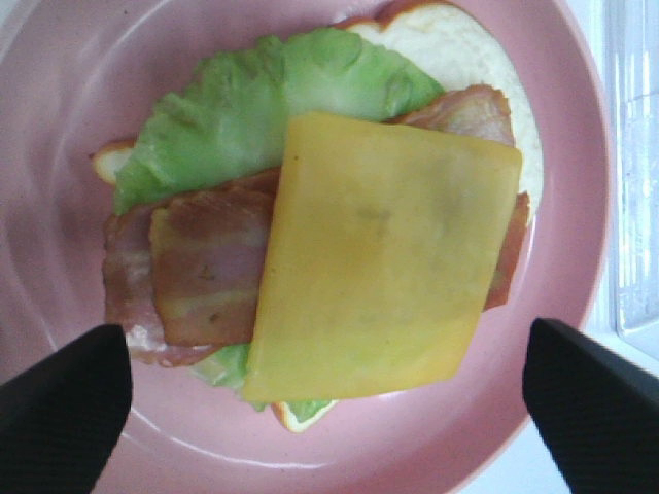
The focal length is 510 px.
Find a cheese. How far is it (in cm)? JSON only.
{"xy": [392, 213], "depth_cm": 15.1}
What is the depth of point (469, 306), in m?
0.171
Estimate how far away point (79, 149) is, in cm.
14.5
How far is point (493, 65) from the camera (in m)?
0.169
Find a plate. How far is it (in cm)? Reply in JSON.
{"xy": [85, 67], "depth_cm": 13.9}
